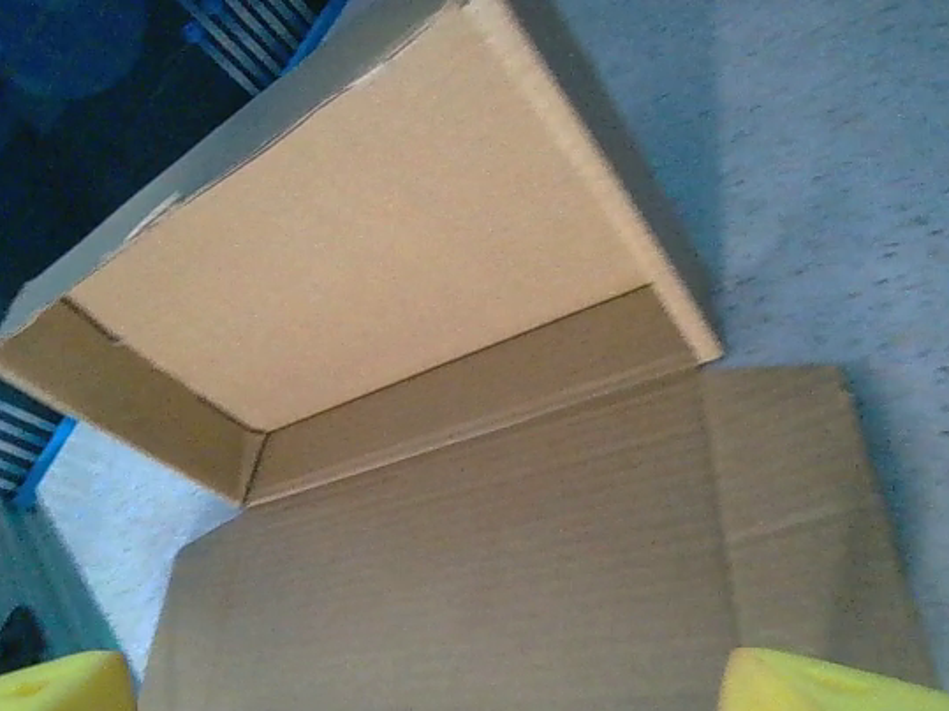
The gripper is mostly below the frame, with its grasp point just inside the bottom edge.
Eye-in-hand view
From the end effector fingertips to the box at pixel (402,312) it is 249 mm.
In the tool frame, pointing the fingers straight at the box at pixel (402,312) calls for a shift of 8 mm to the left and 22 mm down.
